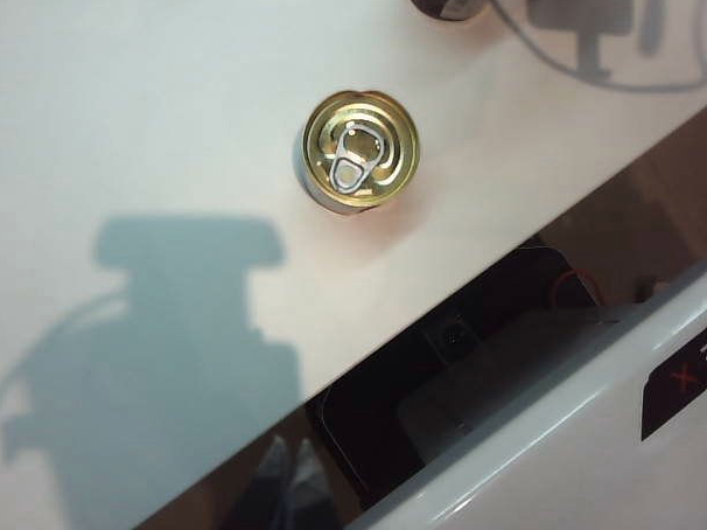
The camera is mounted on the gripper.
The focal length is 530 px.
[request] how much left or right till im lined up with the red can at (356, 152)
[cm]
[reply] 1.3 cm to the right
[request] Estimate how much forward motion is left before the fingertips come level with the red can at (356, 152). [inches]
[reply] 6.7 in
